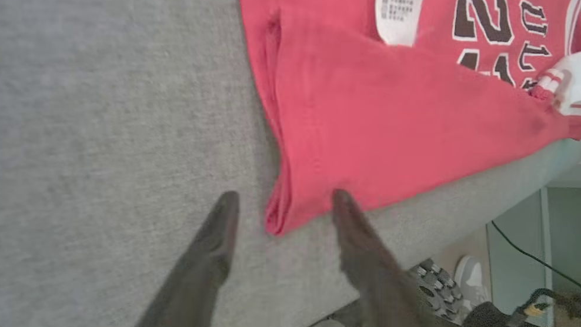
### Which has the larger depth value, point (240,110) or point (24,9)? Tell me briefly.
point (240,110)

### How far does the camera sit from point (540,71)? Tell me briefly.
24.7 cm.

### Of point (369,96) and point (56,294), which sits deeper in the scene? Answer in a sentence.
That's point (369,96).

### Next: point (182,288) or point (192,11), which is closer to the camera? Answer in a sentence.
Pretty sure it's point (182,288).

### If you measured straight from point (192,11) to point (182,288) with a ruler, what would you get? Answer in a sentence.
It comes to 9.2 cm.

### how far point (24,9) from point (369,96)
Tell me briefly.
Around 13.0 cm, point to point.

